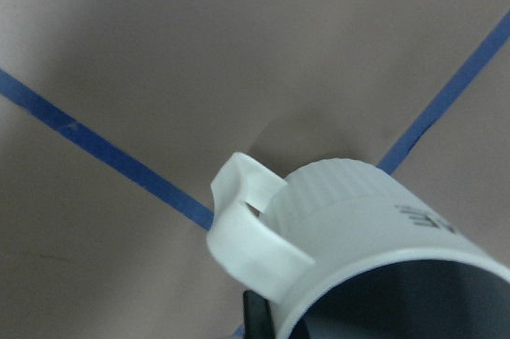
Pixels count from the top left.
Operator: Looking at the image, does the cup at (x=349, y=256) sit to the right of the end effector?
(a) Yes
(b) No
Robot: a
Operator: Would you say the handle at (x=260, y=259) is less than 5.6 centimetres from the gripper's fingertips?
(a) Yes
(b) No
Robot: a
